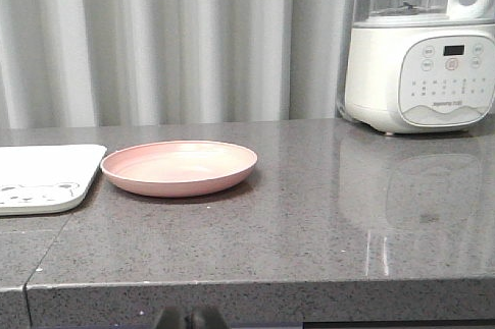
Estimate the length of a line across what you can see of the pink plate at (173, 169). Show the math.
Actual size ≈ 18.4 cm
Endpoints: (101, 169), (252, 169)
Size in pixels = 252 − 101 = 151 px
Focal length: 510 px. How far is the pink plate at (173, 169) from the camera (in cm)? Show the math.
Depth = focal length × actual size ÷ size in pixels = 510 × 18.4 ÷ 151 = 62.1 cm
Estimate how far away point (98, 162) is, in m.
0.68
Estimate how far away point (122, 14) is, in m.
0.94
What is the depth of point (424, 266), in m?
0.41
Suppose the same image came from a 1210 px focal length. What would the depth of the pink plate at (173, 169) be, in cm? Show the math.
Depth = focal length × actual size ÷ size in pixels = 1210 × 18.4 ÷ 151 = 147.4 cm
